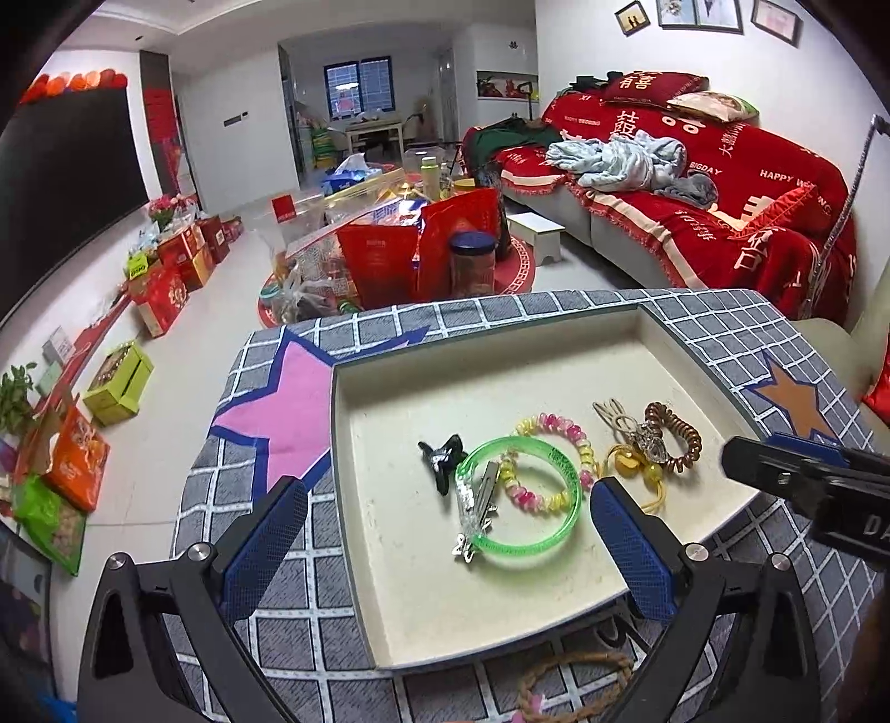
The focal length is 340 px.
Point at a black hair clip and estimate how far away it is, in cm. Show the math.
Pixel: (443, 460)
Endpoints: (431, 469), (466, 453)
Span in the image = √((466 - 431)² + (469 - 453)²) = 38 px
True span ≈ 2.4 cm
Depth = focal length · true span / span in the image = 340 · 2.4 / 38 = 21.5 cm
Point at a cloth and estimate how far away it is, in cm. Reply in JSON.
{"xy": [641, 162], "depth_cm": 104.5}
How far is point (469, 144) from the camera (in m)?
2.205
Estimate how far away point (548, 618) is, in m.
0.147
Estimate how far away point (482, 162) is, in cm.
212.0
